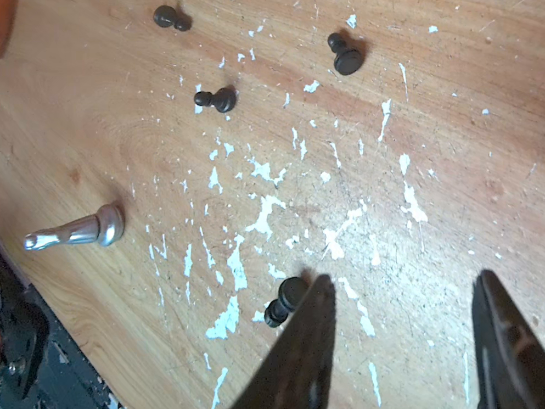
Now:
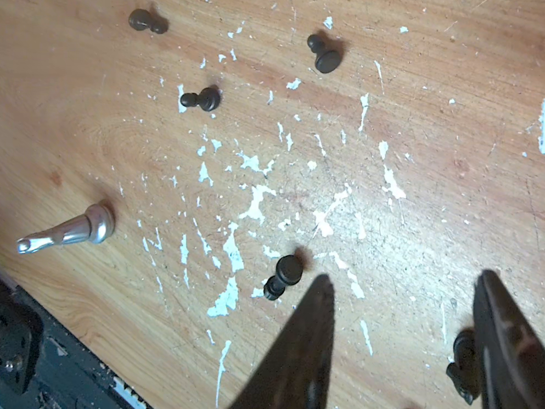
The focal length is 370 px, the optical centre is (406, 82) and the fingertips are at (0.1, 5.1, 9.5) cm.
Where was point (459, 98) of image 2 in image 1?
[494, 108]
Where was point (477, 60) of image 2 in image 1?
[516, 64]
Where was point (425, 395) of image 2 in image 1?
out of view
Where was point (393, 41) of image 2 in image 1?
[420, 42]
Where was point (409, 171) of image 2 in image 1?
[432, 190]
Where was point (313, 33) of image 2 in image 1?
[334, 31]
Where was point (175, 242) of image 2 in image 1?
[180, 252]
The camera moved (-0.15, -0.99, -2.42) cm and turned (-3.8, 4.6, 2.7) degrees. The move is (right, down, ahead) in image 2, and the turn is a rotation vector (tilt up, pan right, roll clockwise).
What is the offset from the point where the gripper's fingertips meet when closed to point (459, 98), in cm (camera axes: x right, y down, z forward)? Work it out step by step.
In image 1: (494, 108)
Lens distortion: small
With the camera's turn undone = (494, 108) rotated by (3.8, -4.6, -2.7) degrees = (464, 80)
Disparity in y = 80 - 98 = -18 px
Pixels from centre = 80 - 82 = -2 px
Depth = (focal length × move down - pixels from centre × move ahead) / disparity = (370 × (-0.99) - (-2) × (-2.42)) / (-18) = (-366.3 - 4.84) / (-18) = -371.14 / (-18) = 20.6 cm
Right of the camera = (x - centre x) × depth / focal length = (459 - 406) × 20.6 / 370 = 3.0 cm
Down from the camera = (y - centre y) × depth / focal length = (98 - 82) × 20.6 / 370 = 0.9 cm
From the fingertips = (right, down, depth) - fingertips = (3.0, 0.9, 20.6) - (0.1, 5.1, 9.5) = (2.9, -4.2, 11.1) cm
Between the fingers? no
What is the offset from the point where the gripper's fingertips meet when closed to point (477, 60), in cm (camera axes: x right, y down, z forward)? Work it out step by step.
In image 1: (516, 64)
Lens distortion: small
With the camera's turn undone = (516, 64) rotated by (3.8, -4.6, -2.7) degrees = (483, 35)
Disparity in y = 35 - 60 = -25 px
Pixels from centre = 35 - 82 = -47 px
Depth = (focal length × move down - pixels from centre × move ahead) / disparity = (370 × (-0.99) - (-47) × (-2.42)) / (-25) = (-366.3 - 113.74) / (-25) = -480.04 / (-25) = 19.2 cm
Right of the camera = (x - centre x) × depth / focal length = (477 - 406) × 19.2 / 370 = 3.7 cm
Down from the camera = (y - centre y) × depth / focal length = (60 - 82) × 19.2 / 370 = -1.1 cm
From the fingertips = (right, down, depth) - fingertips = (3.7, -1.1, 19.2) - (0.1, 5.1, 9.5) = (3.6, -6.2, 9.7) cm
Between the fingers? no
